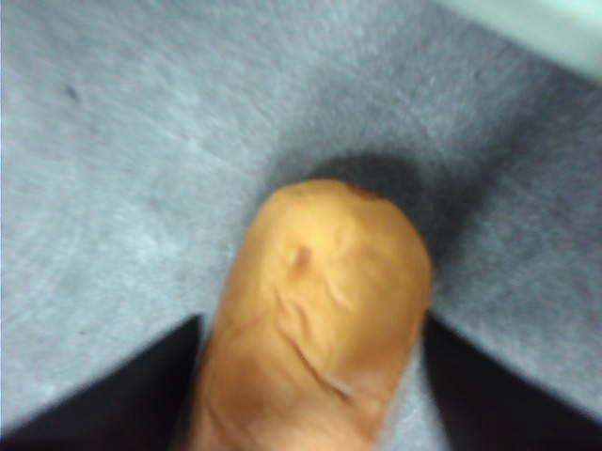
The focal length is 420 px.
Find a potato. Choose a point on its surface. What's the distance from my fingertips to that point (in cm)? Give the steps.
Where the fingertips would meet: at (311, 325), depth ≈ 12.3 cm
Potato: at (326, 291), depth ≈ 8.5 cm
Forward = object depth - fingertip depth = 8.5 - 12.3 = -3.8 cm
Right of the fingertips ≈ 0.3 cm
Down from the fingertips ≈ -1.6 cm
Straight-line distance = sqrt(forward^2 + right^2 + down^2) = sqrt((-3.8)^2 + 0.3^2 + (-1.6)^2) = 4.1 cm
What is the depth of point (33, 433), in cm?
6.8
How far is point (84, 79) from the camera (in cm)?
12.9
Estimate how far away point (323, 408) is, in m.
0.085
